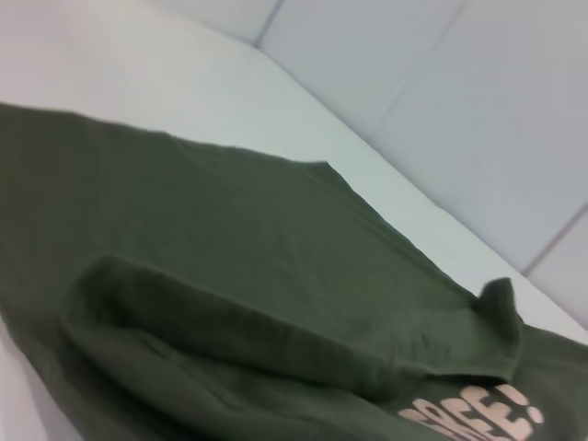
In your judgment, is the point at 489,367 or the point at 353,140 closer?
the point at 489,367

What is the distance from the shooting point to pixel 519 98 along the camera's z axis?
2.996 ft

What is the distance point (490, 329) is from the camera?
21.95 inches

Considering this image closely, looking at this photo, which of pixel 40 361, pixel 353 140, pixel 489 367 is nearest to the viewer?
pixel 40 361

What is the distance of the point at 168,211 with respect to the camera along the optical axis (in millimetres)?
414

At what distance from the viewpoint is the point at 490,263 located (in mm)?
843

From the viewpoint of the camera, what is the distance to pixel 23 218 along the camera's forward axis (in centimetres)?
31.8

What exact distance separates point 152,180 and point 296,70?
2.742 ft

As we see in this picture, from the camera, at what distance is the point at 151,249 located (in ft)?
1.193

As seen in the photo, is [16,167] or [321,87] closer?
[16,167]

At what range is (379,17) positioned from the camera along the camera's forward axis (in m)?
1.090

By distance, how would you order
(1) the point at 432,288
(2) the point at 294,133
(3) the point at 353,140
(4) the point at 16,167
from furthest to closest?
(3) the point at 353,140 > (2) the point at 294,133 > (1) the point at 432,288 > (4) the point at 16,167

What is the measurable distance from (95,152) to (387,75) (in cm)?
76.4

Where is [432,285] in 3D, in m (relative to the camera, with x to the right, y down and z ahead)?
(0.143, 0.068, 0.582)

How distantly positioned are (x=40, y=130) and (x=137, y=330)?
0.198m

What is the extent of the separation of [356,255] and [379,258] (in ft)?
0.126

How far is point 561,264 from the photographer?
0.863 meters

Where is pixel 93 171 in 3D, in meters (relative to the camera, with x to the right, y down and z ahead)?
(-0.142, -0.035, 0.398)

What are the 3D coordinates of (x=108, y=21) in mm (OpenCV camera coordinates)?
(-253, -271, 768)

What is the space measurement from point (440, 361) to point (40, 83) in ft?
1.340

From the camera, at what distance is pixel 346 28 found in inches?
44.78

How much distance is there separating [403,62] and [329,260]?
2.192 ft
